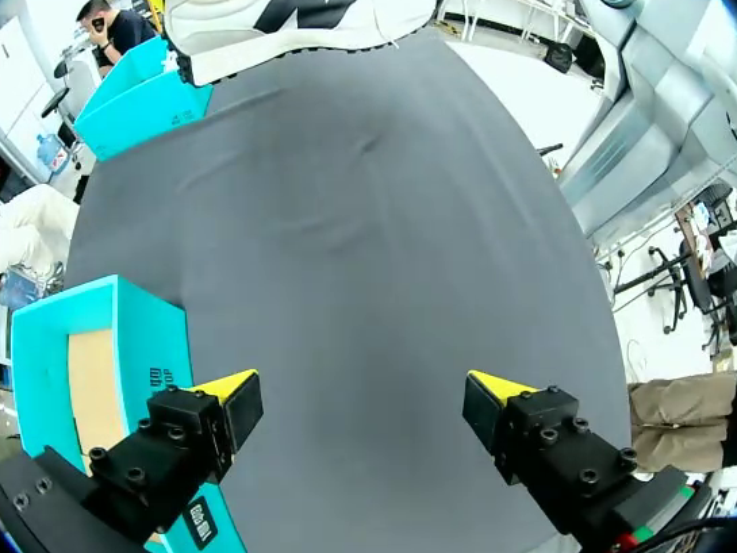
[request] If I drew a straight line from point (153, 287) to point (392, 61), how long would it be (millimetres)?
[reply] 687 millimetres.
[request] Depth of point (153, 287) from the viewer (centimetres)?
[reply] 33 centimetres.
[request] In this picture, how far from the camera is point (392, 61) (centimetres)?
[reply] 55 centimetres.
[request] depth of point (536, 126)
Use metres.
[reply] 1.61 metres.
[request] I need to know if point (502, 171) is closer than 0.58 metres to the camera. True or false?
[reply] True.
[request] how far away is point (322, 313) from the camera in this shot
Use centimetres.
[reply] 34 centimetres.
